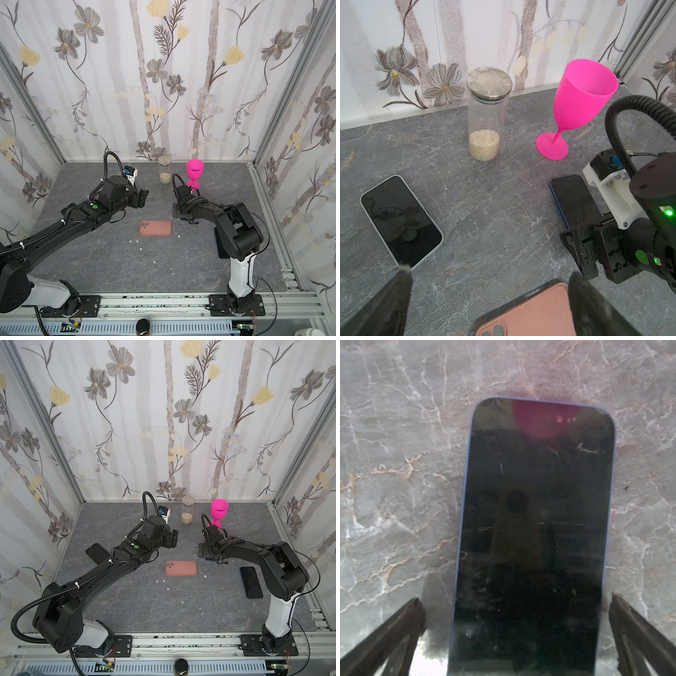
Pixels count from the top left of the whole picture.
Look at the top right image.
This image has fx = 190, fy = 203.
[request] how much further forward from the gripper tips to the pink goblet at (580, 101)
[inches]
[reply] 9.4 inches.
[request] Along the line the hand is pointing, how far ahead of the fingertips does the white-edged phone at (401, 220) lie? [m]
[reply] 0.185 metres.
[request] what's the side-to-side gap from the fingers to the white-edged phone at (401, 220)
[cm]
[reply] Left by 14.0 centimetres.
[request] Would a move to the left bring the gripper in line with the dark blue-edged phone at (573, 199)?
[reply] No.
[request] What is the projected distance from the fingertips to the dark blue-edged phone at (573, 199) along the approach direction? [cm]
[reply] 23.6 centimetres.
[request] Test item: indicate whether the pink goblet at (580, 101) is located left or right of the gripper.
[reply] Right.
